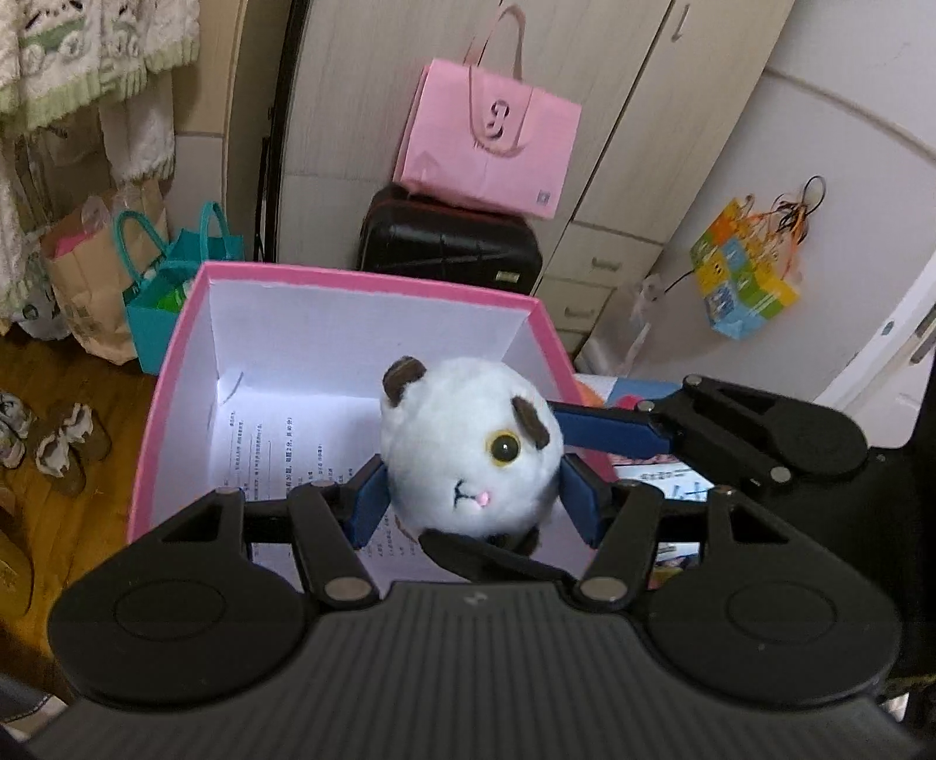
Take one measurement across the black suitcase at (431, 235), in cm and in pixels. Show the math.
Actual size ≈ 35.1 cm
Edge pixels: (362, 225), (539, 251)
Apparent size = √((539 − 362)² + (251 − 225)²) = 179 px
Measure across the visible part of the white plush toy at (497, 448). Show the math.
Actual size ≈ 5.8 cm
Edge pixels: (381, 444), (562, 451)
Apparent size = √((562 − 381)² + (451 − 444)²) = 181 px
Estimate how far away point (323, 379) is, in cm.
28.5
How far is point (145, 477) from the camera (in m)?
0.124
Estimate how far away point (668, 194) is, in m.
1.035
